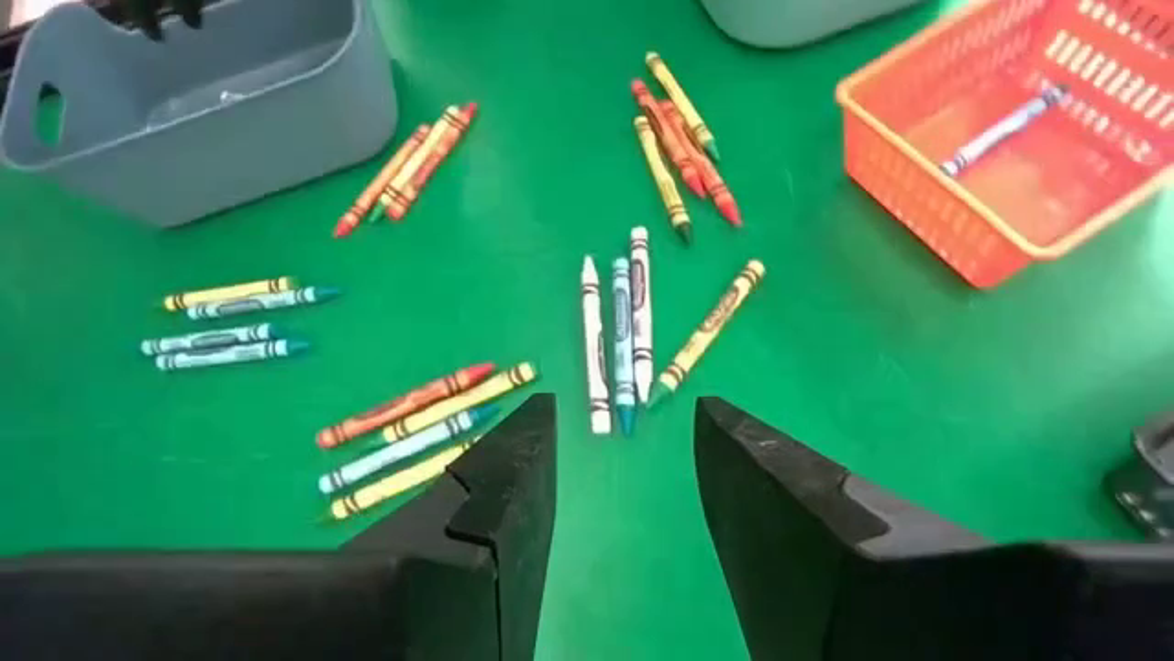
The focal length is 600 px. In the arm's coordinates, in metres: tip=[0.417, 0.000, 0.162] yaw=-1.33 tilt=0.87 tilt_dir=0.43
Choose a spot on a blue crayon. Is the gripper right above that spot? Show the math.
Blue crayon: at (620, 283)
Spot straight below the gripper: (691, 547)
Error right in the picture ≈ -0.025 m
Error up in the picture ≈ 0.125 m
Picture right, in the arm's axes = (cos(yaw), sin(yaw)) = (cos(-1.33), sin(-1.33)) = (0.238, -0.971)
Picture up, in the arm's axes = (-sin(yaw), cos(yaw)) = (0.971, 0.238)
Move = error right × picture right + error up × picture up = -0.025 × (0.238, -0.971) + 0.125 × (0.971, 0.238) = (0.115, 0.054) m
New position = tip + move = (0.417, 0.000) + (0.115, 0.054) = (0.532, 0.054) m
Distance to move = √(0.115² + 0.054²) = 0.127 m
Lined up (within 0.02 m)? 0.127 ≥ 0.02, so no
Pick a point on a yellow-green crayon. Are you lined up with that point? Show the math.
Yellow-green crayon: at (753, 274)
Spot straight below the gripper: (691, 547)
Error right in the picture ≈ 0.040 m
Error up in the picture ≈ 0.124 m
Picture right, in the arm's axes = (cos(yaw), sin(yaw)) = (cos(-1.33), sin(-1.33)) = (0.238, -0.971)
Picture up, in the arm's axes = (-sin(yaw), cos(yaw)) = (0.971, 0.238)
Move = error right × picture right + error up × picture up = 0.040 × (0.238, -0.971) + 0.124 × (0.971, 0.238) = (0.130, -0.009) m
New position = tip + move = (0.417, 0.000) + (0.130, -0.009) = (0.547, -0.009) m
Distance to move = √(0.130² + (-0.009)²) = 0.130 m
Lined up (within 0.02 m)? 0.130 ≥ 0.02, so no
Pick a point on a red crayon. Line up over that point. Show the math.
Red crayon: at (466, 377)
Spot straight below the gripper: (691, 547)
Error right in the picture ≈ -0.102 m
Error up in the picture ≈ 0.081 m
Picture right, in the arm's axes = (cos(yaw), sin(yaw)) = (cos(-1.33), sin(-1.33)) = (0.238, -0.971)
Picture up, in the arm's axes = (-sin(yaw), cos(yaw)) = (0.971, 0.238)
Move = error right × picture right + error up × picture up = -0.102 × (0.238, -0.971) + 0.081 × (0.971, 0.238) = (0.054, 0.118) m
New position = tip + move = (0.417, 0.000) + (0.054, 0.118) = (0.471, 0.118) m
Distance to move = √(0.054² + 0.118²) = 0.130 m
Already lined up (within 0.02 m)? 0.130 ≥ 0.02, so no
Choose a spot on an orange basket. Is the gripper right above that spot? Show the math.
Orange basket: at (1077, 168)
Spot straight below the gripper: (691, 547)
Error right in the picture ≈ 0.202 m
Error up in the picture ≈ 0.171 m
Picture right, in the arm's axes = (cos(yaw), sin(yaw)) = (cos(-1.33), sin(-1.33)) = (0.238, -0.971)
Picture up, in the arm's axes = (-sin(yaw), cos(yaw)) = (0.971, 0.238)
Move = error right × picture right + error up × picture up = 0.202 × (0.238, -0.971) + 0.171 × (0.971, 0.238) = (0.214, -0.155) m
New position = tip + move = (0.417, 0.000) + (0.214, -0.155) = (0.631, -0.155) m
Distance to move = √(0.214² + (-0.155)²) = 0.264 m
Lined up (within 0.02 m)? 0.264 ≥ 0.02, so no
